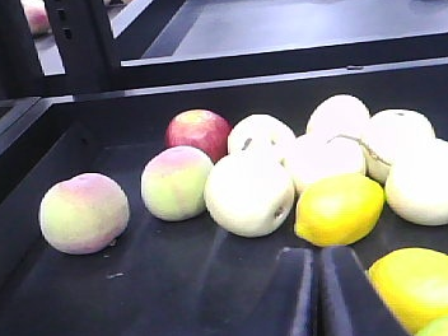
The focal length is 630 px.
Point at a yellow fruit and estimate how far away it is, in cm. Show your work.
Position in the image: (341, 205)
Opposite edges: (295, 214), (383, 205)
Size in the image = sqrt((383 - 295)**2 + (214 - 205)**2) = 88 px
True size ~ 8.2 cm
Depth = focal length * true size / size in the image = 630 * 8.2 / 88 = 58.7 cm
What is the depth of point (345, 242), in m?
0.576
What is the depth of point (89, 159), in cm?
82.6
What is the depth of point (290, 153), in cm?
64.5
